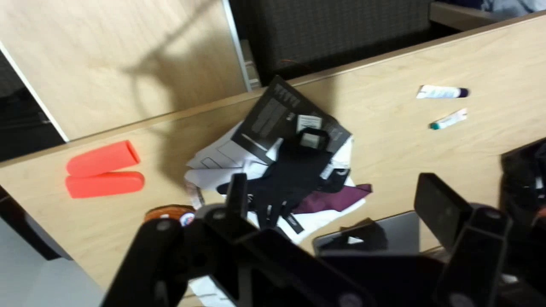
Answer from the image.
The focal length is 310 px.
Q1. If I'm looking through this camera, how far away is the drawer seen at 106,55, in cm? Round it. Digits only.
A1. 49

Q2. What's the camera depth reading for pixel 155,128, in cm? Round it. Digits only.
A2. 49

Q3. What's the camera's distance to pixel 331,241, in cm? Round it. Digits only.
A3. 66

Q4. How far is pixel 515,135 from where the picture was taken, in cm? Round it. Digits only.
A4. 61

